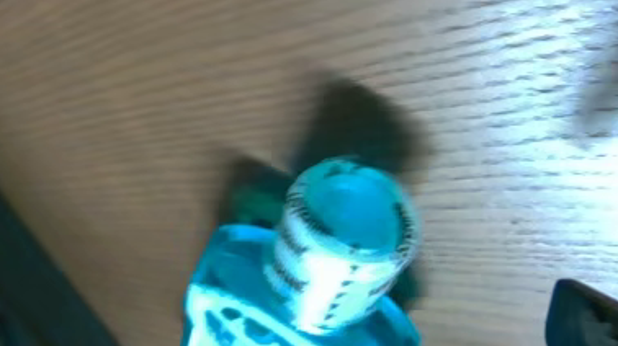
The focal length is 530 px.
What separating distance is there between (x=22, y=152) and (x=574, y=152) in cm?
20.7

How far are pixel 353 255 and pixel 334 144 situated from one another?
1.46 inches

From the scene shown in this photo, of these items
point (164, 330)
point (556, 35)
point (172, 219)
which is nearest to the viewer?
point (556, 35)

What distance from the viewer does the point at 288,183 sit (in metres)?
0.160

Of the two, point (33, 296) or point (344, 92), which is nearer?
point (344, 92)

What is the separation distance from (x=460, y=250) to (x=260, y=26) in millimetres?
80

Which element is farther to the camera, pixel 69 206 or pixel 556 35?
pixel 69 206

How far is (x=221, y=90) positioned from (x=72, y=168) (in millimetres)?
97

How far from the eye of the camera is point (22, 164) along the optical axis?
0.740ft

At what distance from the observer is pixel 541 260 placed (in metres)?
0.139

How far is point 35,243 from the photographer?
25.6 centimetres

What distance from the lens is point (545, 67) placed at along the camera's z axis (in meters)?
0.108

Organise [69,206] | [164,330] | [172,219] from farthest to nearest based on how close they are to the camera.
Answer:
[164,330] → [69,206] → [172,219]

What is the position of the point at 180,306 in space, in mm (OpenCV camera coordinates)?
(-60, 62, 246)

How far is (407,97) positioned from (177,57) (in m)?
0.066

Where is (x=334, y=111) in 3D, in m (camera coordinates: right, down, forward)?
(0.006, -0.016, 0.136)

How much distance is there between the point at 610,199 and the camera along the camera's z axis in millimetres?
121

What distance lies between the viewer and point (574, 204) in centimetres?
12.5

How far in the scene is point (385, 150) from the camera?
13.7cm

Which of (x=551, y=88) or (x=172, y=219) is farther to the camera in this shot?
(x=172, y=219)

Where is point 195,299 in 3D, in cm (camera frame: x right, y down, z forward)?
(-3.4, 3.8, 15.8)

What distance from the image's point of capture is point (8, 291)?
0.793ft

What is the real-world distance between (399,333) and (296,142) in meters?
0.061
